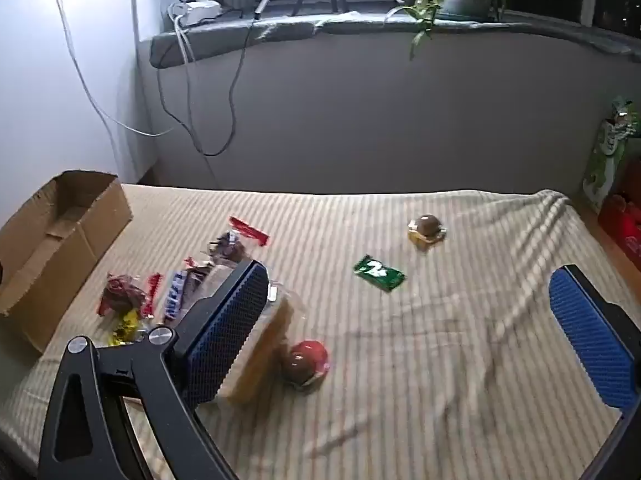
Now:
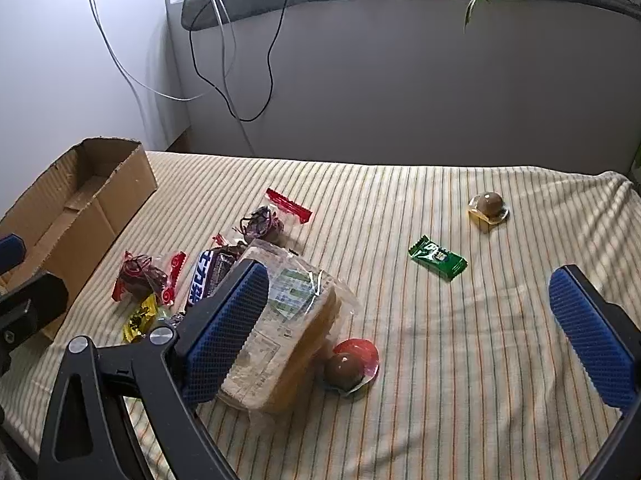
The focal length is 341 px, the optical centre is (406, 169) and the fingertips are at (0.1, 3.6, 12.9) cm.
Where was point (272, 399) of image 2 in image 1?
[238, 389]
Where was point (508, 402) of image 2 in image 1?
[444, 393]
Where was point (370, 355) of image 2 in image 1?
[321, 355]
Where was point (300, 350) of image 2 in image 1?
[259, 348]
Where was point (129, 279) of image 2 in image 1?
[112, 296]
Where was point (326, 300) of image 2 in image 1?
[278, 305]
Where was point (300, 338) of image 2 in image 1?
[259, 338]
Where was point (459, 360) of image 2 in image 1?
[398, 358]
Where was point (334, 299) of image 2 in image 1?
[287, 306]
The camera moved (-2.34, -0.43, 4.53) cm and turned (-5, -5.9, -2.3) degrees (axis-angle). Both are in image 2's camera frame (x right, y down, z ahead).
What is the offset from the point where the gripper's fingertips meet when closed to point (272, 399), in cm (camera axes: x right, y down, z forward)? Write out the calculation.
Match in image 1: (238, 389)
Lens distortion: large, but it mostly cancels out here
Without the rotation = (238, 389) rotated by (5, 5.9, 2.3) degrees = (279, 335)
Disparity in y = 335 − 399 = -64 px
Pixels from centre = 335 − 169 = 166 px
Depth = (focal length × move down − pixels from centre × move ahead) ÷ disparity = (341 × (-0.43) − 166 × 4.53) ÷ (-64) = (-146.63 − 751.98) ÷ (-64) = -898.61 ÷ (-64) = 14.0 cm
Right of the camera ≈ -7.1 cm
Down from the camera ≈ 12.2 cm
Offset = (right, down, depth) − fingertips = (-7.1, 12.2, 14.0) − (0.1, 3.6, 12.9) = (-7.2, 8.6, 1.1) cm
Is that point where the fingertips would close? no
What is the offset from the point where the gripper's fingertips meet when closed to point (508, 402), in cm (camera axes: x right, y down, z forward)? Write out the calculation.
Match in image 1: (444, 393)
Lens distortion: too large to triangulate
Estimated depth ≈ 17.9 cm
Right of the camera ≈ 6.7 cm
Down from the camera ≈ 15.4 cm
Offset = (right, down, depth) − fingertips = (6.7, 15.4, 17.9) − (0.1, 3.6, 12.9) = (6.6, 11.8, 5.0) cm
Is that point where the fingertips would close? no
